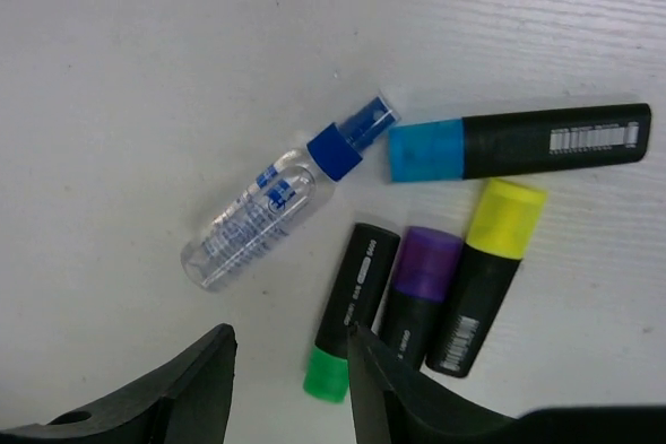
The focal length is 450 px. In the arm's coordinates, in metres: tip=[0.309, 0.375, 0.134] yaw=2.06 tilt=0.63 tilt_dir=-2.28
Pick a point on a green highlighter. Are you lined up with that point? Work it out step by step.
Green highlighter: pixel (368, 260)
Where the gripper would land if it went straight down: (340, 264)
Offset right in the picture ~ 0.014 m
Offset up in the picture ~ 0.004 m
Picture right, in the arm's axes = (cos(yaw), sin(yaw)) = (cos(2.06), sin(2.06)) = (-0.470, 0.883)
Picture up, in the arm's axes = (-sin(yaw), cos(yaw)) = (-0.883, -0.470)
Move = offset right * picture right + offset up * picture up = 0.014 * (-0.470, 0.883) + 0.004 * (-0.883, -0.470) = (-0.010, 0.010) m
Target = tip + move = (0.309, 0.375) + (-0.010, 0.010) = (0.299, 0.385) m
Distance to move = sqrt((-0.010)**2 + 0.010**2) = 0.014 m
Lined up (within 0.02 m)? 0.014 < 0.02, so yes
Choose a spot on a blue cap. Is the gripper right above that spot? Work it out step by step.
Blue cap: pixel (425, 151)
Where the gripper would land if it went straight down: (340, 264)
Offset right in the picture ~ 0.040 m
Offset up in the picture ~ 0.056 m
Picture right, in the arm's axes = (cos(yaw), sin(yaw)) = (cos(2.06), sin(2.06)) = (-0.470, 0.883)
Picture up, in the arm's axes = (-sin(yaw), cos(yaw)) = (-0.883, -0.470)
Move = offset right * picture right + offset up * picture up = 0.040 * (-0.470, 0.883) + 0.056 * (-0.883, -0.470) = (-0.068, 0.009) m
Target = tip + move = (0.309, 0.375) + (-0.068, 0.009) = (0.241, 0.384) m
Distance to move = sqrt((-0.068)**2 + 0.009**2) = 0.069 m
Lined up (within 0.02 m)? 0.069 >= 0.02, so no
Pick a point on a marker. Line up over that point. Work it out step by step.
Marker: pixel (534, 141)
Where the gripper would land if it went straight down: (340, 264)
Offset right in the picture ~ 0.083 m
Offset up in the picture ~ 0.060 m
Picture right, in the arm's axes = (cos(yaw), sin(yaw)) = (cos(2.06), sin(2.06)) = (-0.470, 0.883)
Picture up, in the arm's axes = (-sin(yaw), cos(yaw)) = (-0.883, -0.470)
Move = offset right * picture right + offset up * picture up = 0.083 * (-0.470, 0.883) + 0.060 * (-0.883, -0.470) = (-0.092, 0.045) m
Target = tip + move = (0.309, 0.375) + (-0.092, 0.045) = (0.217, 0.420) m
Distance to move = sqrt((-0.092)**2 + 0.045**2) = 0.102 m
Lined up already (within 0.02 m)? 0.102 >= 0.02, so no
